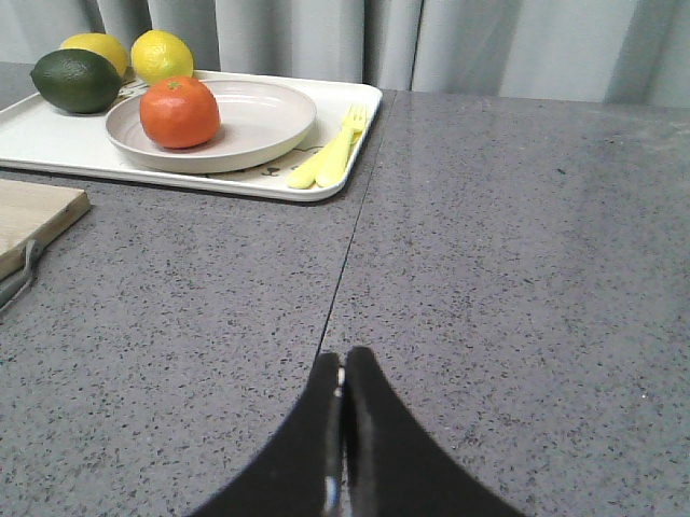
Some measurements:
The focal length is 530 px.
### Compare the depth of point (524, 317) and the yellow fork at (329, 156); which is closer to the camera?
Point (524, 317)

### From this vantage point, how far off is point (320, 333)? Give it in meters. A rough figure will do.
~0.32 meters

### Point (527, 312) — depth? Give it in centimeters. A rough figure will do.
~33 centimeters

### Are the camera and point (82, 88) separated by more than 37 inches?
No

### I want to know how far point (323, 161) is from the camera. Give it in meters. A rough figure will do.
~0.48 meters

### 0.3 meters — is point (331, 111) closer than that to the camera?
No

